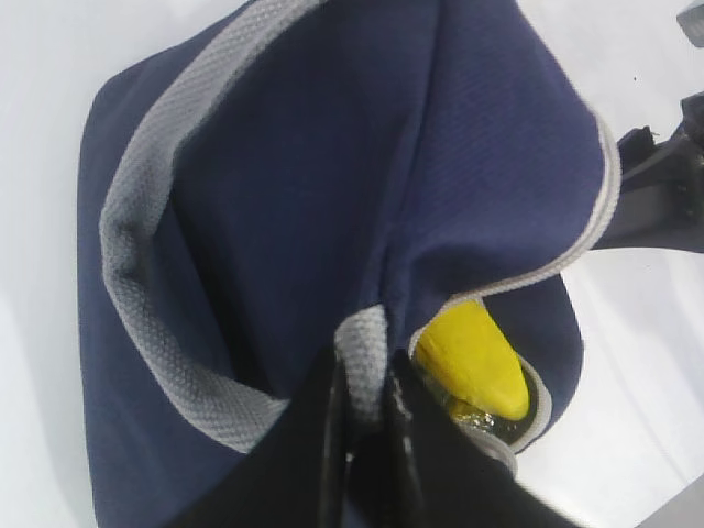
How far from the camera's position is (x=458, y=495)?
67mm

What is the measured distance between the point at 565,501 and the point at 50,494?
0.39m

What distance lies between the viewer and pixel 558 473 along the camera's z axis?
1.515 feet

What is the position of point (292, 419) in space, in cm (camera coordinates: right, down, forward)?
(-1.0, 2.8, 8.7)

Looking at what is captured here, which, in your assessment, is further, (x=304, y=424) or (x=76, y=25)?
(x=76, y=25)

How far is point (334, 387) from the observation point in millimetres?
96

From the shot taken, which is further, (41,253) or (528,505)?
(41,253)

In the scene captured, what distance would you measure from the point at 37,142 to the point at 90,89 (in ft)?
0.16

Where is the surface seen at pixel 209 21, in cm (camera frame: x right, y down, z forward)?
(-10.5, -16.6, 40.3)

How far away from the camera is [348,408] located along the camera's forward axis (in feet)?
0.32

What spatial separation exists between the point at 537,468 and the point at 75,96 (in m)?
0.44

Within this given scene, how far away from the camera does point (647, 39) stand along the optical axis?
64.9 cm

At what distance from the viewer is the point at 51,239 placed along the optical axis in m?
0.31

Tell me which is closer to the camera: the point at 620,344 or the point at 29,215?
the point at 29,215

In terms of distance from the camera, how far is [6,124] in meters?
0.31

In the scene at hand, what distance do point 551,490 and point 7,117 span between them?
0.48m

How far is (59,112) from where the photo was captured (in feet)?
1.09

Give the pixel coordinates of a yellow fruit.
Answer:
(474, 358)
